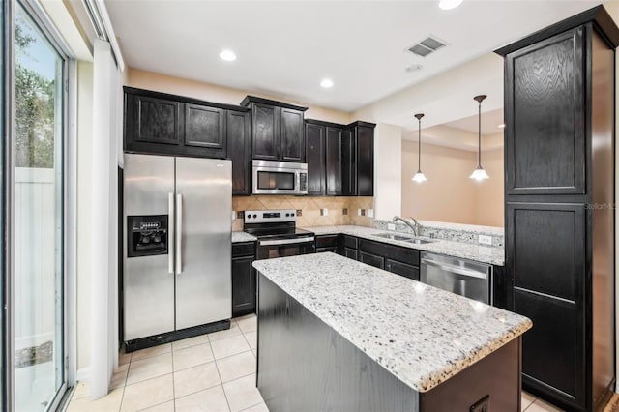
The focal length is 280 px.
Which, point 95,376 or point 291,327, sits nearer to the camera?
point 291,327

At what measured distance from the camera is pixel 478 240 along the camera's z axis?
9.44 ft

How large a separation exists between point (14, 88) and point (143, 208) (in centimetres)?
149

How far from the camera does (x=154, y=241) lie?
2596mm

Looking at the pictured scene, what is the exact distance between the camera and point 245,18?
7.33 ft

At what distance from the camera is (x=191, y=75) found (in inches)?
129

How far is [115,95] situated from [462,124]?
18.3 feet

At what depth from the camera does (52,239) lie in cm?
187

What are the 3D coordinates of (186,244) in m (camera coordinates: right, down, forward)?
(-1.21, 0.37, 2.70)

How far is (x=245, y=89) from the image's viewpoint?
144 inches

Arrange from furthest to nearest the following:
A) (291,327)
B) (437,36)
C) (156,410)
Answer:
(437,36) → (156,410) → (291,327)

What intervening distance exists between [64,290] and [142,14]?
86.4 inches

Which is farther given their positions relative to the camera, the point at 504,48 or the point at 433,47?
the point at 433,47

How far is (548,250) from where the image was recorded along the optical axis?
185 cm

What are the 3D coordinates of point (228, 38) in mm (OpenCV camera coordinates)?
(-732, -1522, 2498)

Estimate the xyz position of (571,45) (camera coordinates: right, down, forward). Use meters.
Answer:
(1.65, -1.01, 1.74)

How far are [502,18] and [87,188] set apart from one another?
3495 mm

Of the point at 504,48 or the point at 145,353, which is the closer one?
the point at 504,48

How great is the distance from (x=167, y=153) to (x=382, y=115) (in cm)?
293

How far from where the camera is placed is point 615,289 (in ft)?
6.31

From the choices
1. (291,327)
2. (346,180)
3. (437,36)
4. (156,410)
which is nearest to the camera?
(291,327)

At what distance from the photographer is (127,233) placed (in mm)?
2465

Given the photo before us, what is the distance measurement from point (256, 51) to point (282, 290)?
2368 mm
